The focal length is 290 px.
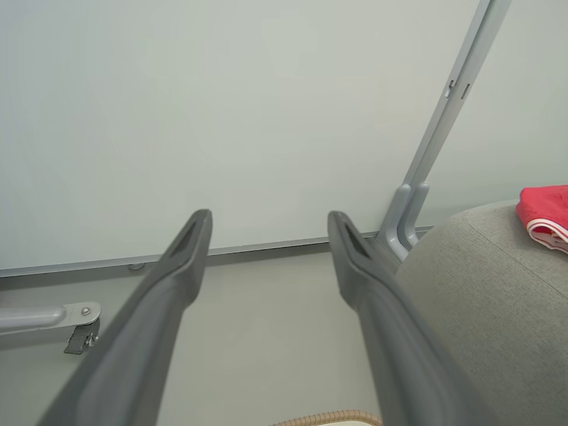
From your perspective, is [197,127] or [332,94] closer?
[197,127]

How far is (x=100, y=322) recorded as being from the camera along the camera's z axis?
548mm

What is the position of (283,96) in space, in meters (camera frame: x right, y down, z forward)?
(0.000, -0.212, 0.514)

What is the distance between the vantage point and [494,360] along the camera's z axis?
41.0 centimetres

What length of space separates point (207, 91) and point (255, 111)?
93 mm

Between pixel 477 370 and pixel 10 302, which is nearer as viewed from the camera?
pixel 477 370

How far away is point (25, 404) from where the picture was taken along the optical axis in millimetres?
414

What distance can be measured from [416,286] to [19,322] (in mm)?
675

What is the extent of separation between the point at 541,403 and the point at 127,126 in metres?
0.688

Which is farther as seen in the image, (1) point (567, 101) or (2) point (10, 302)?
(1) point (567, 101)

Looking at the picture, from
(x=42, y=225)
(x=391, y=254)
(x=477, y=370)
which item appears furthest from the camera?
(x=391, y=254)

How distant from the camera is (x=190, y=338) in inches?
22.22

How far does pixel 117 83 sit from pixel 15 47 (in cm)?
13.0

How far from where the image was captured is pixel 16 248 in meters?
0.489

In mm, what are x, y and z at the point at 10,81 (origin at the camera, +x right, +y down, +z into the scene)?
(-377, -182, 351)

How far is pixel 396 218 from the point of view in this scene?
814 mm

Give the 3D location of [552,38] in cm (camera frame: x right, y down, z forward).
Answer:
(63.0, -40.8, 66.3)

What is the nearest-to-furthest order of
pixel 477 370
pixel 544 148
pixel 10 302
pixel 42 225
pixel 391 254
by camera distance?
pixel 477 370, pixel 42 225, pixel 10 302, pixel 391 254, pixel 544 148

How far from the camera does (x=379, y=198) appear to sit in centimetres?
77.1

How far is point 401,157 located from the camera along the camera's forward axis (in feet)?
2.337

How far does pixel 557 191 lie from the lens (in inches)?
18.11

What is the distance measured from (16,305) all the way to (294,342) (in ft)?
1.879

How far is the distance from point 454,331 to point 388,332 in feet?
1.606
